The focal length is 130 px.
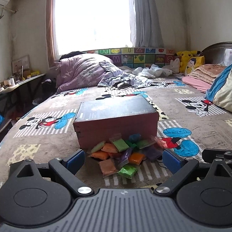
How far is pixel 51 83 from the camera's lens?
1.619m

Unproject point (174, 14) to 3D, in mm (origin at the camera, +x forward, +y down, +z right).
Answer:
(1559, -1679, 922)

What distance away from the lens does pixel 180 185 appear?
63 millimetres

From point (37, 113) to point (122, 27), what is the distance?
5.483 ft

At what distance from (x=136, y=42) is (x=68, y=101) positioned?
133.9 cm

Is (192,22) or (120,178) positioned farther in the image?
(192,22)

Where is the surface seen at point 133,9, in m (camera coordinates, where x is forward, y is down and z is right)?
(1.467, -1.550, 0.228)

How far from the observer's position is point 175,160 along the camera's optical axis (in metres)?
0.104

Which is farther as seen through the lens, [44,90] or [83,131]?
[44,90]

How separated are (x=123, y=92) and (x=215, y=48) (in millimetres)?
1336

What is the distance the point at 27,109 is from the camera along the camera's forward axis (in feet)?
5.756

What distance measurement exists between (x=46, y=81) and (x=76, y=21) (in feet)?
3.346

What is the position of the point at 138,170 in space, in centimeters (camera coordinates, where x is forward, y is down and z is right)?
(35.1, 15.3, 6.3)

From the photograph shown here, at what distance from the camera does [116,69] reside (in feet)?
4.829

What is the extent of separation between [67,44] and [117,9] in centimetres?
93.2

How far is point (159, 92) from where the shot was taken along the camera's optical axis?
3.192 feet

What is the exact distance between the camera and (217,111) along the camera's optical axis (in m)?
0.618

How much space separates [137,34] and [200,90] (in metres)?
1.219

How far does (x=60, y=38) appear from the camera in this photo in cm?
168.2

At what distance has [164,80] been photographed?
141.3 cm

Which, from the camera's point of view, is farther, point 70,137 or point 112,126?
point 70,137

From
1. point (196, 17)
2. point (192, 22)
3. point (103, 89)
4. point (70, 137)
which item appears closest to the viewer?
point (70, 137)

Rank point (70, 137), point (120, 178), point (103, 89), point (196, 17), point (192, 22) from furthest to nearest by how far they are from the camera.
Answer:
point (192, 22) → point (196, 17) → point (103, 89) → point (70, 137) → point (120, 178)
